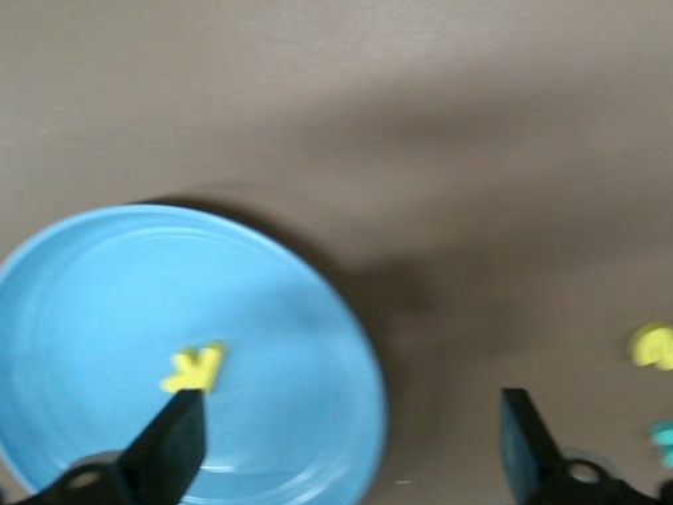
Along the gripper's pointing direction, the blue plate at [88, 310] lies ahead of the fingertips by 0.083 m.
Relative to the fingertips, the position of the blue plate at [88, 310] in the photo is higher.
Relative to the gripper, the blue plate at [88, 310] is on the left.
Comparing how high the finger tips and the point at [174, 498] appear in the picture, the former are higher.
